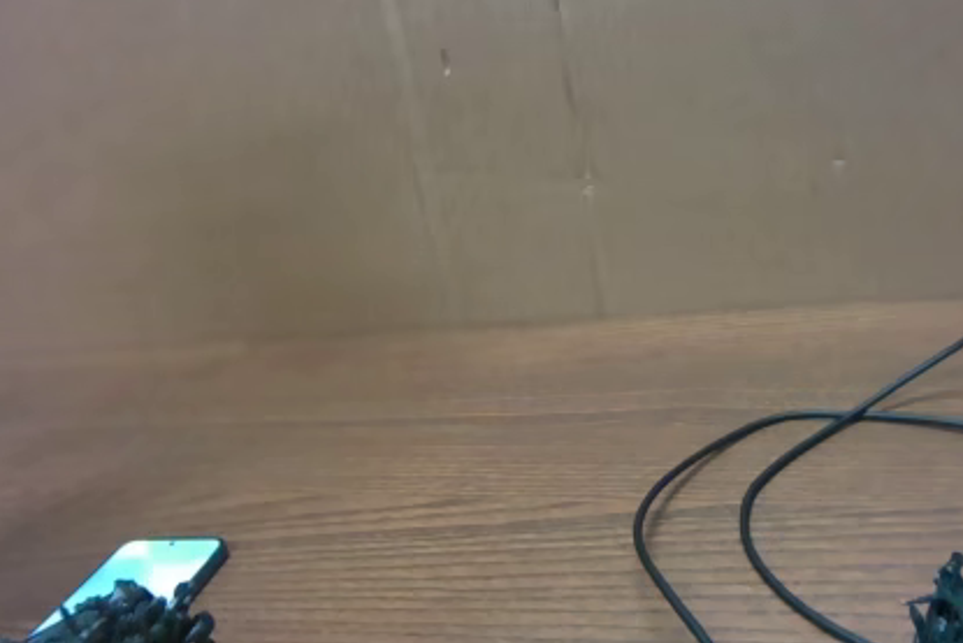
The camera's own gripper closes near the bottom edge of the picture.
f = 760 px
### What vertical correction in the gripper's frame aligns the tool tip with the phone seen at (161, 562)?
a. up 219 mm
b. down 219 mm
b. down 219 mm

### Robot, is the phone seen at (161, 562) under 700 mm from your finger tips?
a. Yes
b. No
a. Yes

